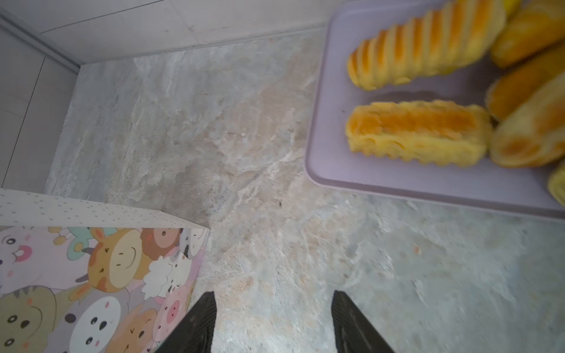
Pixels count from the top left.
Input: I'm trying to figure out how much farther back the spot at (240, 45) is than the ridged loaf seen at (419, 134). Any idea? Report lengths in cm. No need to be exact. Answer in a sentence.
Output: The front-to-back separation from the ridged loaf seen at (419, 134) back to the spot at (240, 45) is 16 cm.
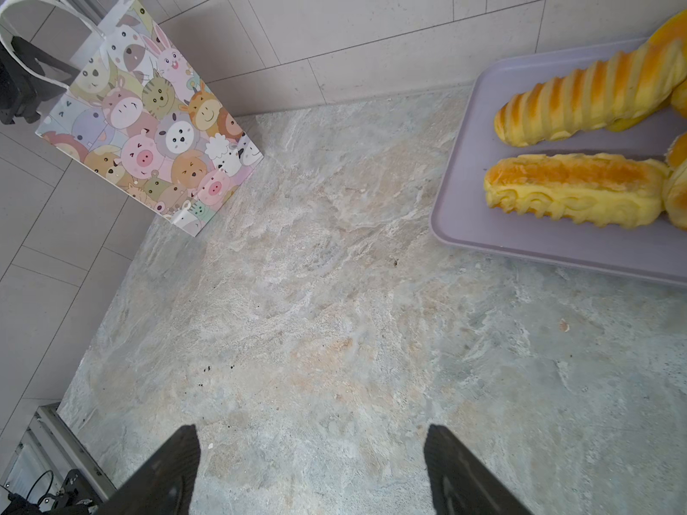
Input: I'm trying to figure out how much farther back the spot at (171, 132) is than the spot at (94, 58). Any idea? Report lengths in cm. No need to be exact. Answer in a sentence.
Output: The front-to-back separation from the spot at (94, 58) back to the spot at (171, 132) is 9 cm.
